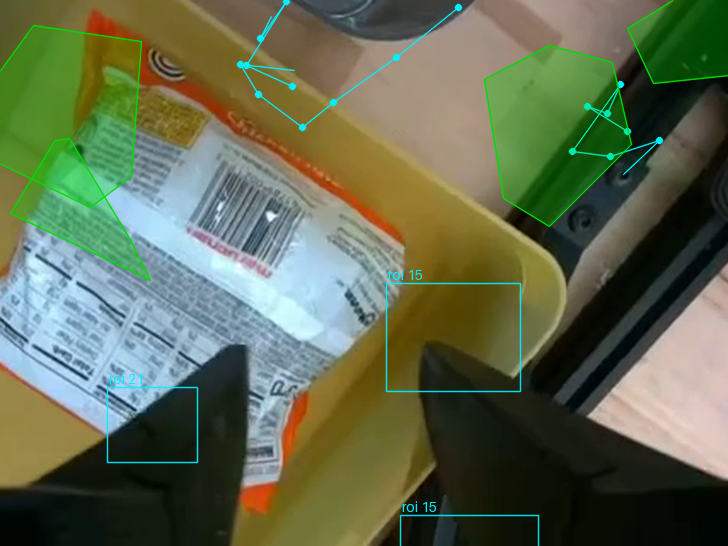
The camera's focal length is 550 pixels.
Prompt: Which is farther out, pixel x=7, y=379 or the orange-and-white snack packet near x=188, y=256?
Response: pixel x=7, y=379

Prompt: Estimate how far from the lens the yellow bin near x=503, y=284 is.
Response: 19.5 centimetres

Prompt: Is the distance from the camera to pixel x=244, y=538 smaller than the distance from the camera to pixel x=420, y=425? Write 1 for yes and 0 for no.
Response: 0

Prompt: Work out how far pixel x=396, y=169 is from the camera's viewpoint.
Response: 16.3 centimetres

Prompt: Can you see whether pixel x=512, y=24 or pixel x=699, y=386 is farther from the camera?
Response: pixel x=699, y=386

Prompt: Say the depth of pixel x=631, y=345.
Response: 23.5 centimetres

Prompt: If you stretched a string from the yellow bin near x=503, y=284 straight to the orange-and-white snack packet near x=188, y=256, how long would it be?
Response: 10.6 centimetres

